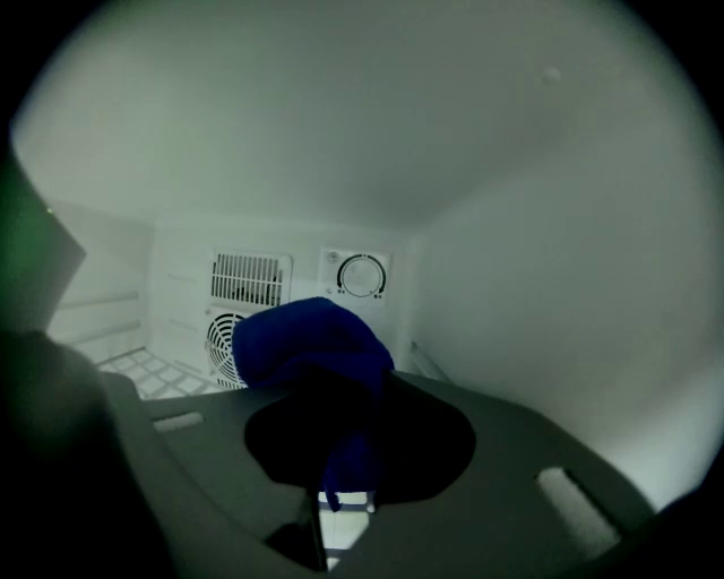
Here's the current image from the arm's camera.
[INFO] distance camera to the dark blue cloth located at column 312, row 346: 86 millimeters
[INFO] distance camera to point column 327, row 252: 158 millimeters
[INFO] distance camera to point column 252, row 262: 154 millimeters
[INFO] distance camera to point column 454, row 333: 91 millimeters
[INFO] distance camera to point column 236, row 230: 148 millimeters
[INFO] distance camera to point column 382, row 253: 160 millimeters
